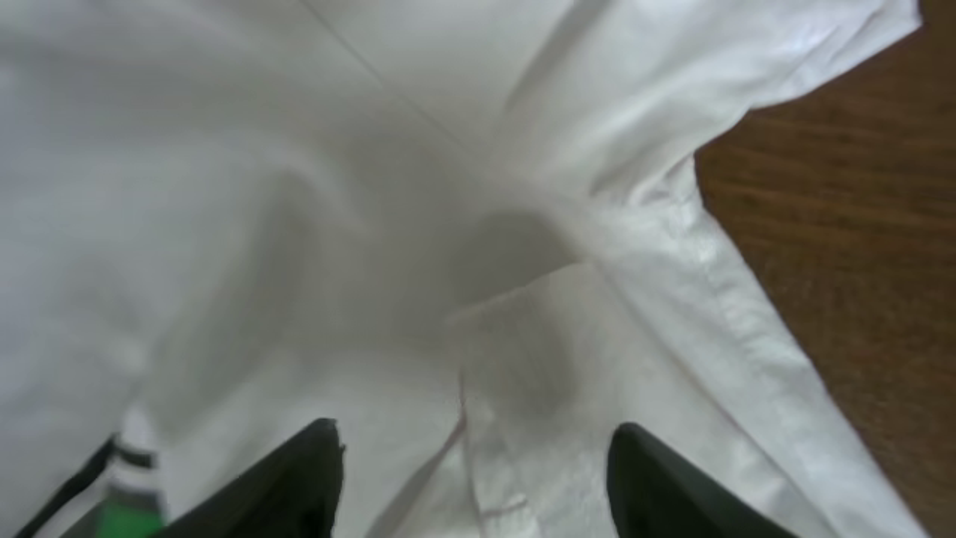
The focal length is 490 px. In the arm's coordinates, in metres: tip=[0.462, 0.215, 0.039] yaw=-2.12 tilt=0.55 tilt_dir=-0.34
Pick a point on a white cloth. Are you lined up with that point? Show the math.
White cloth: at (300, 169)
Where the gripper would land: (494, 403)
Error right in the image ≈ -0.064 m
Error up in the image ≈ 0.072 m
Image right, in the arm's axes = (cos(yaw), sin(yaw)) = (cos(-2.12), sin(-2.12)) = (-0.522, -0.853)
Image up, in the arm's axes = (-sin(yaw), cos(yaw)) = (0.853, -0.522)
Move = error right * image right + error up * image up = -0.064 * (-0.522, -0.853) + 0.072 * (0.853, -0.522) = (0.095, 0.017) m
New position = tip + move = (0.462, 0.215) + (0.095, 0.017) = (0.557, 0.232) m
Distance to move = sqrt(0.095^2 + 0.017^2) = 0.097 m
Lined up (within 0.02 m)? 0.097 >= 0.02, so no
